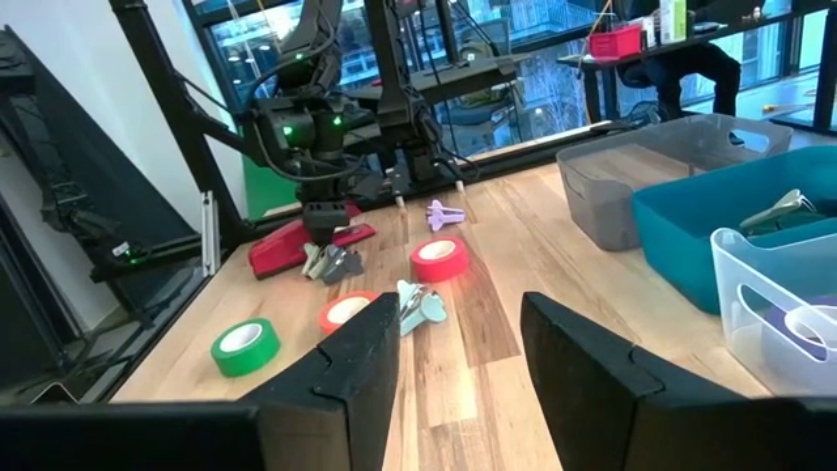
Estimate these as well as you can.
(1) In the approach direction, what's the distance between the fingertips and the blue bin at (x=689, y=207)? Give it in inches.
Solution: 11.4
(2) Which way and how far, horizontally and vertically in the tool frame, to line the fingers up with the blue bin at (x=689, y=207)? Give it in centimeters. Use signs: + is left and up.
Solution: -24.1, -6.0
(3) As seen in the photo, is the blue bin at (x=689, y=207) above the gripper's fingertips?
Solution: yes
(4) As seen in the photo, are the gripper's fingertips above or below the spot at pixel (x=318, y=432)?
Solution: above
